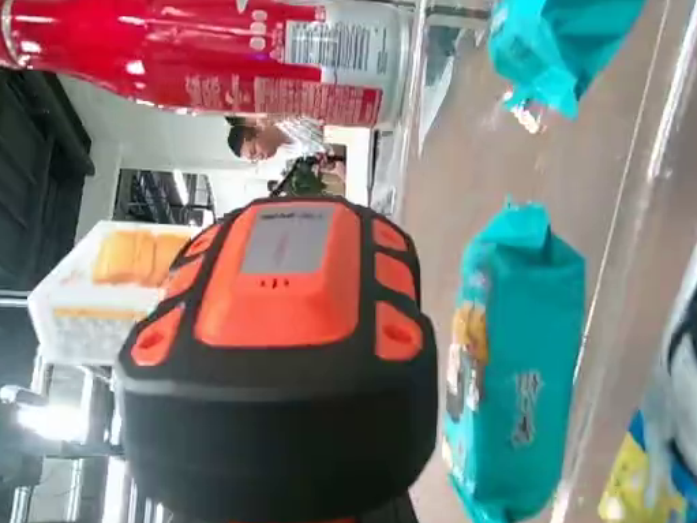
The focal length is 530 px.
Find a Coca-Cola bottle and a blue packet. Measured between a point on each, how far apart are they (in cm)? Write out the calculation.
Coca-Cola bottle: at (322, 59), depth: about 21.8 cm
Blue packet: at (516, 339), depth: about 17.7 cm
Offset in the image plane: about 13.3 cm
Depth offset = 21.8 - 17.7 = 4.1 cm
Distance = sqrt(offset in the image plane^2 + depth offset^2) = sqrt(13.3^2 + 4.1^2) = 13.9 cm
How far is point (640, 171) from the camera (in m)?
0.194
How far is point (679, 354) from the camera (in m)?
0.149
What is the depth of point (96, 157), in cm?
588.2
